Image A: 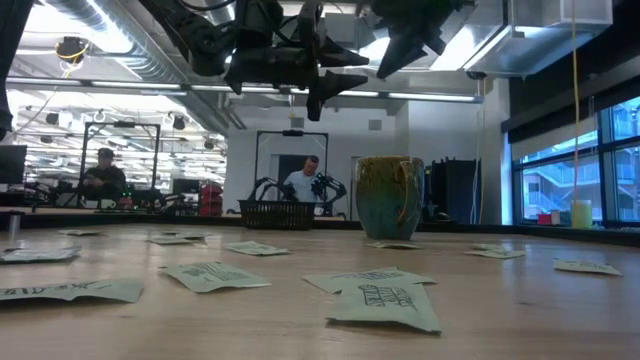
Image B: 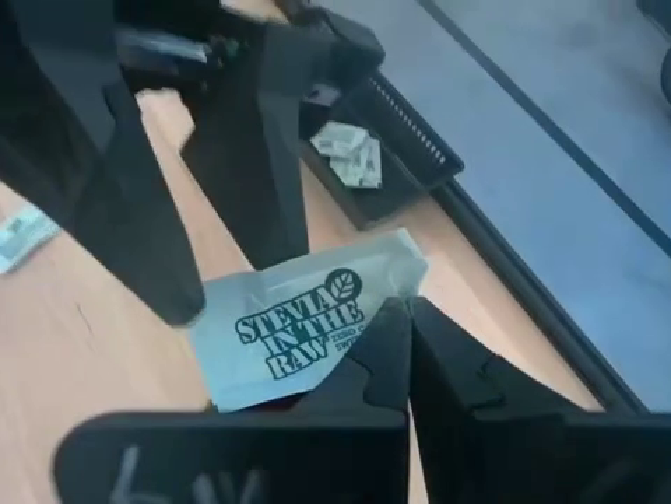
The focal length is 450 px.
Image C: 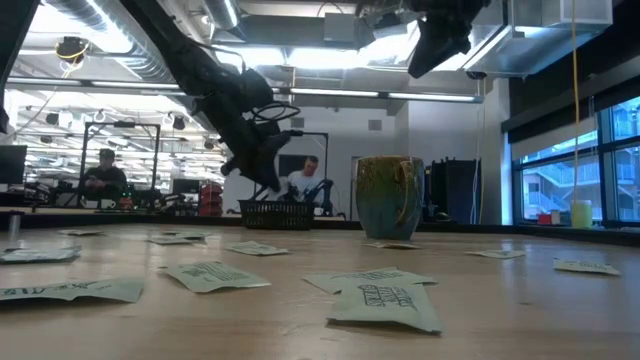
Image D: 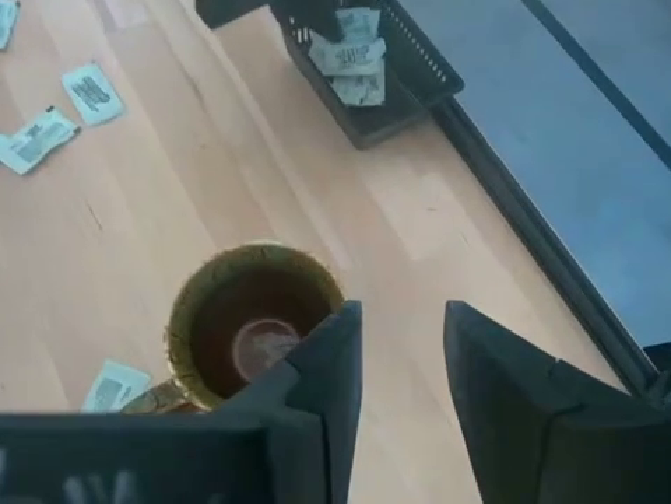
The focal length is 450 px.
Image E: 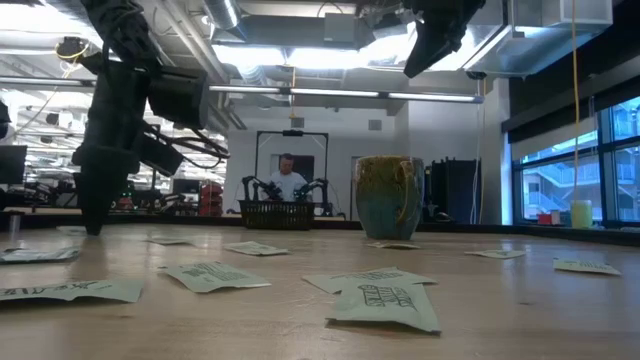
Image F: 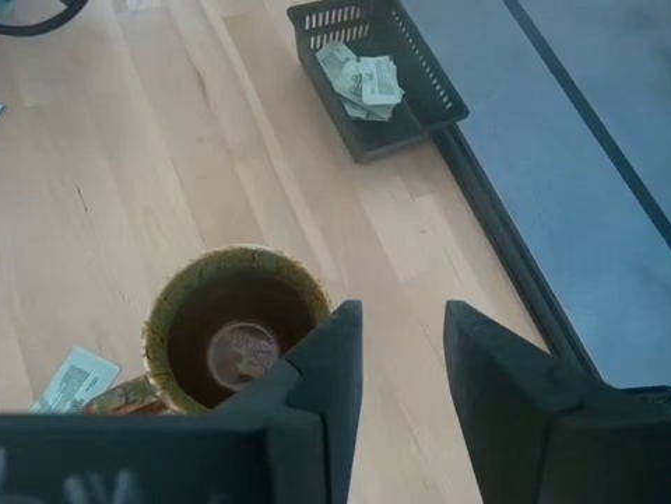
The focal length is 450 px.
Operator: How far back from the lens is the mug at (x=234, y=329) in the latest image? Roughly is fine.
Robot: 342 millimeters
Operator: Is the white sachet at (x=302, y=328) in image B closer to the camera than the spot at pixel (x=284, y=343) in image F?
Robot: Yes
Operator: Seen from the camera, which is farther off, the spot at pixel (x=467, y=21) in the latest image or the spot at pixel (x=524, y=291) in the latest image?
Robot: The spot at pixel (x=467, y=21) in the latest image
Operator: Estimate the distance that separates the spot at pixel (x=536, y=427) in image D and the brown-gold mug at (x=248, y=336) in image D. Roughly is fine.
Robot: 302 millimeters
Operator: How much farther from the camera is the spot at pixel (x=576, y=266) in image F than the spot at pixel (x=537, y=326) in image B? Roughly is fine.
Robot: 1059 millimeters
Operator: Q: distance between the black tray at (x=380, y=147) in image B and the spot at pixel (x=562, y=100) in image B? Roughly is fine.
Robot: 1786 millimeters
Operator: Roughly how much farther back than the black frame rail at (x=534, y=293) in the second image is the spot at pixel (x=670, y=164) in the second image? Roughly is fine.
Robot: 1412 millimeters
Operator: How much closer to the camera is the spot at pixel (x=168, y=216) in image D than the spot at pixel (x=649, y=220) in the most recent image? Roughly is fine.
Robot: 1216 millimeters
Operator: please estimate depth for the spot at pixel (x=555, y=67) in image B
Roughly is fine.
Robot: 1976 millimeters
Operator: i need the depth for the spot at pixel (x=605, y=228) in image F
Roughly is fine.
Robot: 1540 millimeters
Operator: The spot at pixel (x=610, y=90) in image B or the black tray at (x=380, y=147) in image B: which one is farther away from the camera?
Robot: The spot at pixel (x=610, y=90) in image B
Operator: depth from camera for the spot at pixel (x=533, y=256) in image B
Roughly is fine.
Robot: 1471 millimeters
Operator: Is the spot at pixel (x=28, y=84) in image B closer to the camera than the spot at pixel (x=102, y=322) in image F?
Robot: Yes
